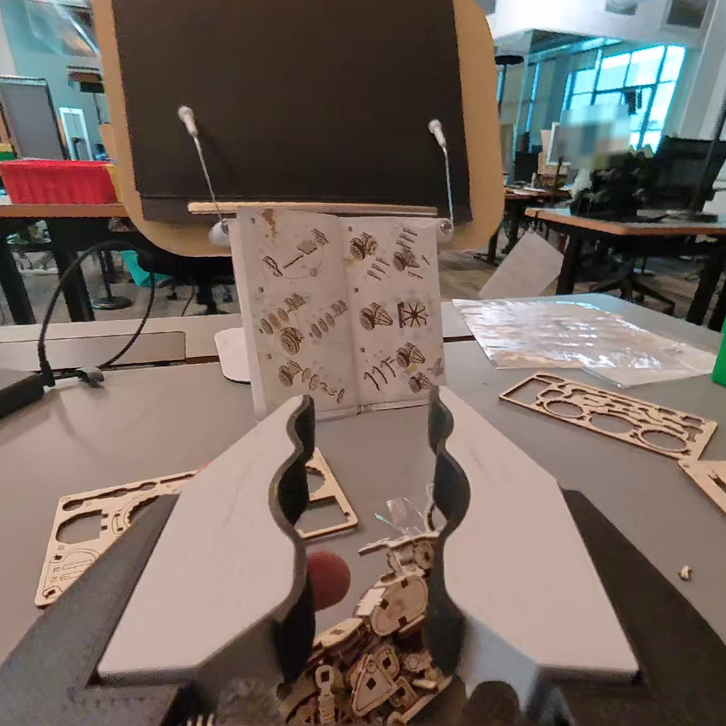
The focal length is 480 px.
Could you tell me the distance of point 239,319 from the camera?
2.188 ft

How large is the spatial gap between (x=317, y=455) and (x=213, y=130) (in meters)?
0.272

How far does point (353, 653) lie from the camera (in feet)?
0.535

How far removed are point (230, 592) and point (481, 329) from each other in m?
0.613

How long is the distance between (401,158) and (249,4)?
165 mm

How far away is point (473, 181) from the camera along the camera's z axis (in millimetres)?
491

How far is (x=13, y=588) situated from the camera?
23.2cm

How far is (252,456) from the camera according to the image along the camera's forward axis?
101 mm

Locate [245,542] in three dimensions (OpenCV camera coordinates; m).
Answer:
(-0.020, 0.031, 0.078)

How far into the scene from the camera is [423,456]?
35.4 centimetres

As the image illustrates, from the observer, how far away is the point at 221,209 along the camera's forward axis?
403 millimetres

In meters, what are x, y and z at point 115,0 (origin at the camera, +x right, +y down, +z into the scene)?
(-0.183, -0.262, 0.413)

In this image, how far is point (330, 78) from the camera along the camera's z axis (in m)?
0.453

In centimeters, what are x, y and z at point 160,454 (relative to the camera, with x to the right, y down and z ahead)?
(-14.8, 7.0, 35.0)

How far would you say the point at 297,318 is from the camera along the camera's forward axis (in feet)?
1.301
